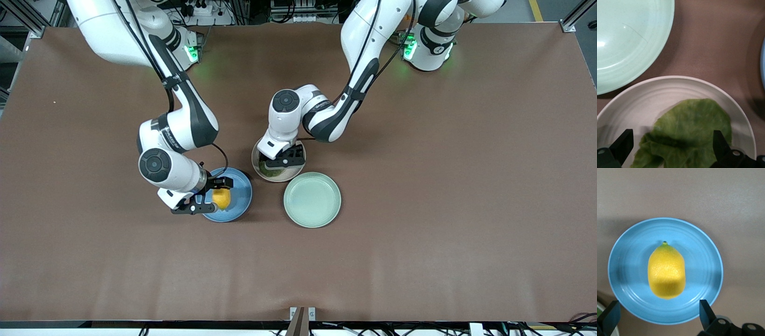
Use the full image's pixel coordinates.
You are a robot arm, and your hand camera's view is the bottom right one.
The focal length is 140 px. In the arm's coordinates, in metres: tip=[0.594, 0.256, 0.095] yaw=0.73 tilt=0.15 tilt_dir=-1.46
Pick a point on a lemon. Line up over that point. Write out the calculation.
Lemon: pixel (666, 273)
Going straight down, the gripper lands at: (663, 288)
Gap right in the picture ≈ 0.005 m
Gap up in the picture ≈ 0.022 m
Picture right, in the arm's axes = (cos(yaw), sin(yaw)) = (cos(0.73), sin(0.73)) = (0.745, 0.667)
Picture up, in the arm's axes = (-sin(yaw), cos(yaw)) = (-0.667, 0.745)
Move = gap right × picture right + gap up × picture up = 0.005 × (0.745, 0.667) + 0.022 × (-0.667, 0.745) = (-0.011, 0.020) m
Target = tip + move = (0.594, 0.256) + (-0.011, 0.020) = (0.583, 0.276) m
Distance to move = √((-0.011)² + 0.020²) = 0.023 m
Already lined up (within 0.02 m)? 0.023 ≥ 0.02, so no
